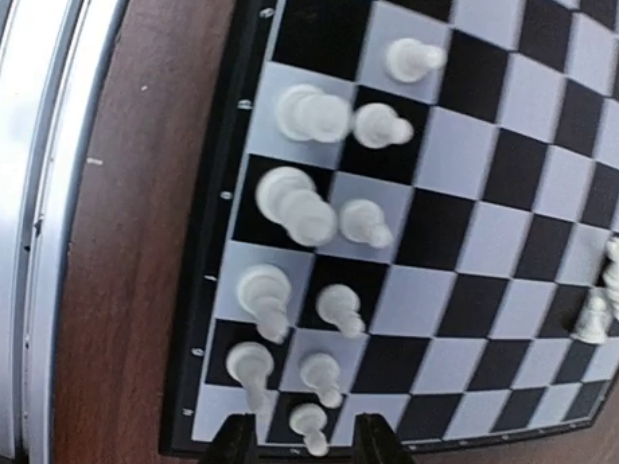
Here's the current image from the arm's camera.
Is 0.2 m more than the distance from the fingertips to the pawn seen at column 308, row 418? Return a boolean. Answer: True
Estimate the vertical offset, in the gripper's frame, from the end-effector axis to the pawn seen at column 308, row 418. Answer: Down by 0.073 m
